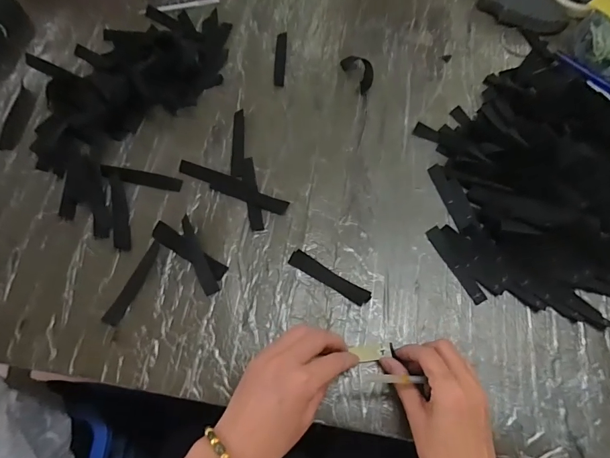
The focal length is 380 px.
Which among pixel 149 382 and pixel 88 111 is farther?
pixel 88 111

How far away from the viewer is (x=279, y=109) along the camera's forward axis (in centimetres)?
48.6

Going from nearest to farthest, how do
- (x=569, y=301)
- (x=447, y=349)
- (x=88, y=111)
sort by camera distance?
(x=447, y=349), (x=569, y=301), (x=88, y=111)

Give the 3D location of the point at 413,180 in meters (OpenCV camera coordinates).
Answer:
(0.128, -0.057, 0.453)

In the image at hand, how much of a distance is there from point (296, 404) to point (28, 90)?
486 mm

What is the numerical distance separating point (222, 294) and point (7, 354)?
0.675 feet

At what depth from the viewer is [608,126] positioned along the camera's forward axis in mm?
451

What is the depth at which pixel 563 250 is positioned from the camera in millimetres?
409

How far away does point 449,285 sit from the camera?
40.7 centimetres

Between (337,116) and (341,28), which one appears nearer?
(337,116)

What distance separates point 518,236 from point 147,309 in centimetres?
39.3

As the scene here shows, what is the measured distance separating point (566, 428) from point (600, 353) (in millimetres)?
84

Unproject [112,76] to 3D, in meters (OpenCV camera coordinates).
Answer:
(-0.232, -0.184, 0.463)

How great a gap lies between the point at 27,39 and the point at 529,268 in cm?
67.8

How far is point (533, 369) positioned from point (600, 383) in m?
0.065

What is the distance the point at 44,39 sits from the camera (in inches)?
19.94

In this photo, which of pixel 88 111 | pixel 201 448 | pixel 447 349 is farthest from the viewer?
pixel 88 111

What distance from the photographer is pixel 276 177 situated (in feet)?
1.470

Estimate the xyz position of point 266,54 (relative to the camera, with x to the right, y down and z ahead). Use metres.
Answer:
(-0.053, -0.236, 0.519)

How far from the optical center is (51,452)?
0.442 metres

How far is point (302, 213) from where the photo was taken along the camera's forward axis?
433 mm

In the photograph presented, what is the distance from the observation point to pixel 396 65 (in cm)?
52.2
